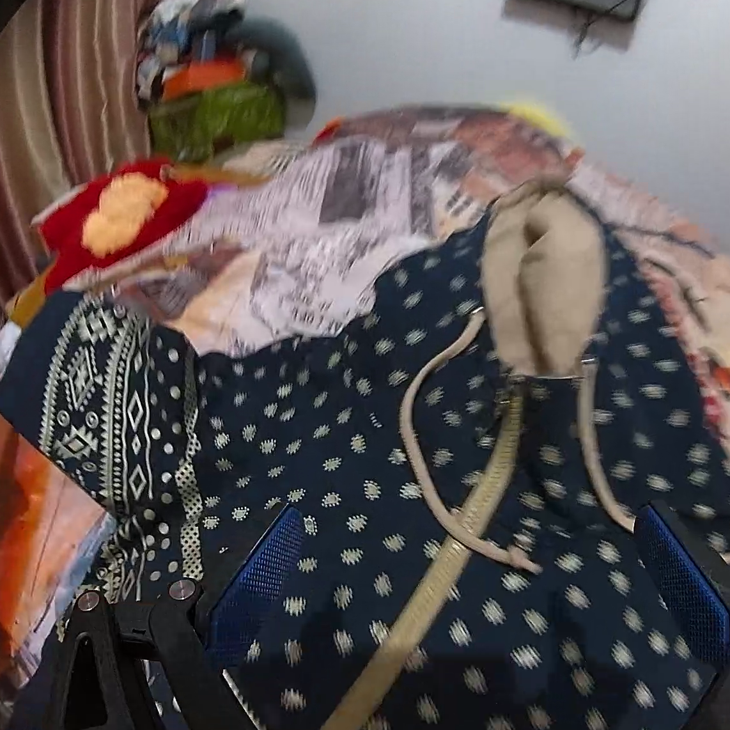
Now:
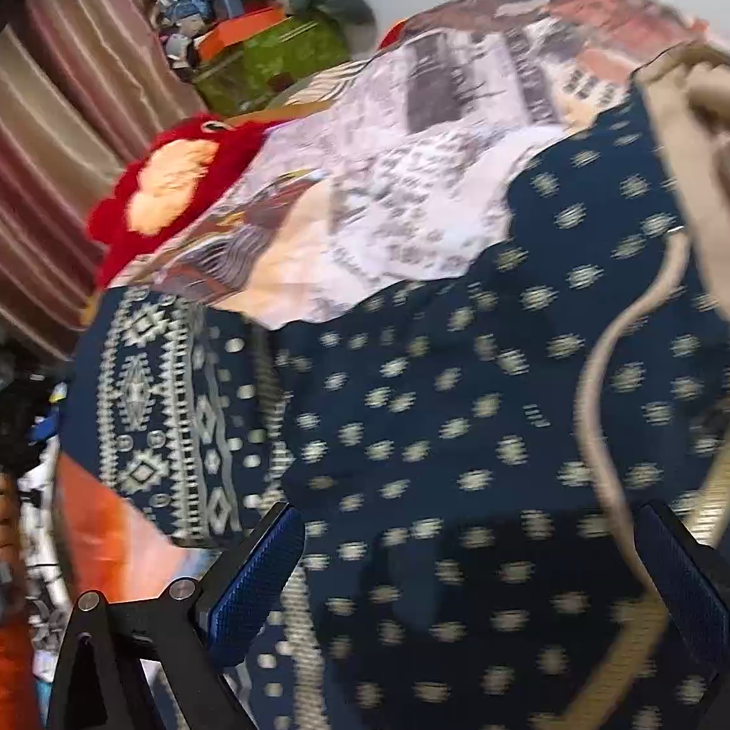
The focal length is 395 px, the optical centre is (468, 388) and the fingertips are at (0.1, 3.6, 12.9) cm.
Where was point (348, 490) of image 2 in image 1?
[243, 473]
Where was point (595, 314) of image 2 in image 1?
[419, 359]
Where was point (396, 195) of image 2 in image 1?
[303, 272]
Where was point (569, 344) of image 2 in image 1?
[399, 377]
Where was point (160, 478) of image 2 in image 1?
[89, 451]
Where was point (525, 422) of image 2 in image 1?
[368, 425]
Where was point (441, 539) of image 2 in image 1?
[304, 502]
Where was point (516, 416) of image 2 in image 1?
[362, 421]
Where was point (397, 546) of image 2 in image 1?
[275, 509]
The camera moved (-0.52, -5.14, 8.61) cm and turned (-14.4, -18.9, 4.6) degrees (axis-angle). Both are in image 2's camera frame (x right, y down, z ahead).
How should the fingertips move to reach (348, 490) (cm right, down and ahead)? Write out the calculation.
In image 1: (243, 473)
Lens distortion: too large to triangulate
Estimated depth ≈ 19.3 cm
Right of the camera ≈ -6.2 cm
Down from the camera ≈ 5.3 cm
From the fingertips = (right, down, depth) - fingertips = (-6.2, 5.3, 19.3) - (0.1, 3.6, 12.9) = (-6.3, 1.7, 6.4) cm
Between the fingers? no
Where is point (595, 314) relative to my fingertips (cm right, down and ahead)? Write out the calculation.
In image 1: (419, 359)
Lens distortion: small
Without the rotation = (419, 359) rotated by (14.4, 18.9, -4.6) degrees = (546, 252)
Shift in y = 252 - 314 = -62 px
Pixels from centre = 252 - 388 = -136 px
Depth = (focal length · move down - pixels from centre · move ahead) / shift = (395 · (-5.14) - (-136) · 8.61) / (-62) = (-2030.3 - (-1170.96)) / (-62) = -859.34 / (-62) = 13.9 cm
Right of the camera ≈ 4.7 cm
Down from the camera ≈ -2.8 cm
From the fingertips = (right, down, depth) - fingertips = (4.7, -2.8, 13.9) - (0.1, 3.6, 12.9) = (4.6, -6.4, 1.0) cm
Between the fingers? no
